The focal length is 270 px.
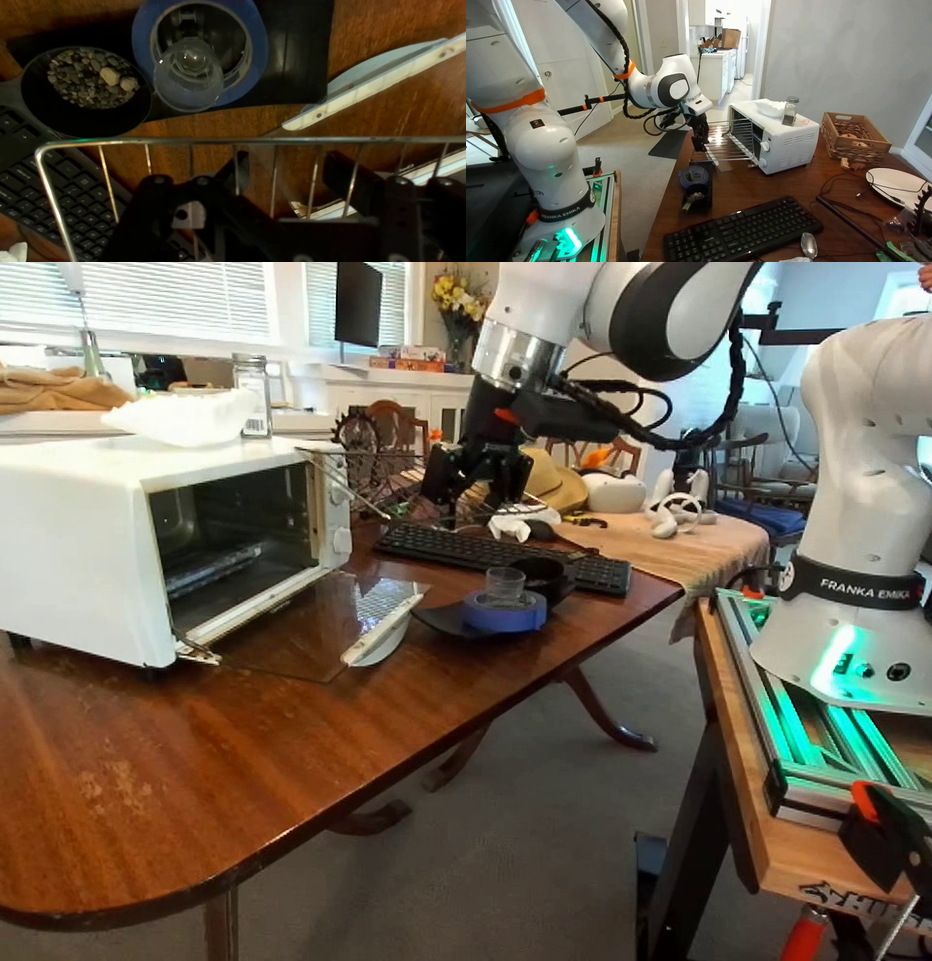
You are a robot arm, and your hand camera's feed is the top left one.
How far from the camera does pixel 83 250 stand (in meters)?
0.38

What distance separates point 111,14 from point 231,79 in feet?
0.39

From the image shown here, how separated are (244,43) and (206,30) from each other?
1.29 inches

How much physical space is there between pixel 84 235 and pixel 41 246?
90mm

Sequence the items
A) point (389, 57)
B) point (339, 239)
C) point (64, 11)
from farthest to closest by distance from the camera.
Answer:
1. point (389, 57)
2. point (64, 11)
3. point (339, 239)

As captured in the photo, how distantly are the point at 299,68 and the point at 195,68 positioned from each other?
0.10 meters

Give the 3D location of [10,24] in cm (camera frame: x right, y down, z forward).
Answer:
(-19.1, -9.2, 22.9)

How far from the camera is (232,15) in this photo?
0.669ft

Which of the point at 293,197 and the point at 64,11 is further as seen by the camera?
the point at 293,197

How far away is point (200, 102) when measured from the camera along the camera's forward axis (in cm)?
23.0

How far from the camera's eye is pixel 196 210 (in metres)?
0.11

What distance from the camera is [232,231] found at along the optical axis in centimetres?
9.7

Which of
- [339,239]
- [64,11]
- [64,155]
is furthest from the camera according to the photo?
[64,155]

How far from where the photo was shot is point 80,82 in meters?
0.24

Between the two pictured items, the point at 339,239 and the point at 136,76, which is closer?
the point at 339,239

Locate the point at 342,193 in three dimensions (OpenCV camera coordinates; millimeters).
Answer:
(56, 32, 139)

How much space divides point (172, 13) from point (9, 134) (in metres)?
0.21

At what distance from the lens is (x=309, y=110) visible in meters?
0.27

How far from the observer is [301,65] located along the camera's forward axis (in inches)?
9.78

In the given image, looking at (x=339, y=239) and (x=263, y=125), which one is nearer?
(x=339, y=239)

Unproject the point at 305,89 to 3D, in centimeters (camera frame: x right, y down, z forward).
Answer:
(7.0, -4.2, 26.2)

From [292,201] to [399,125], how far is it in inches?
6.94

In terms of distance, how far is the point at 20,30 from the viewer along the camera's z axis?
232 millimetres
